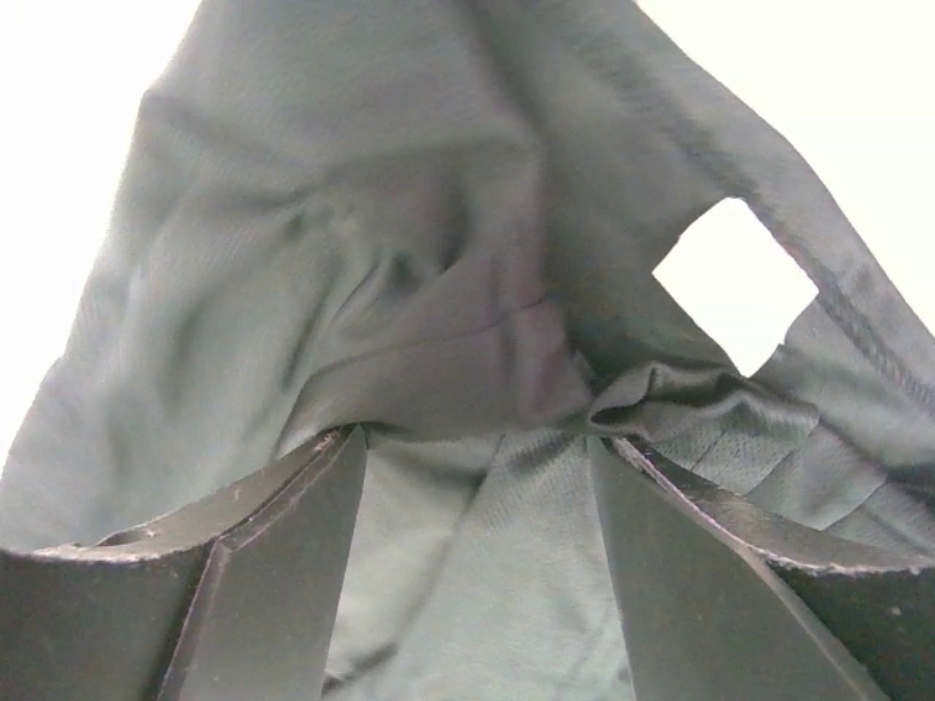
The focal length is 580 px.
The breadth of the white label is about 0.9 inches.
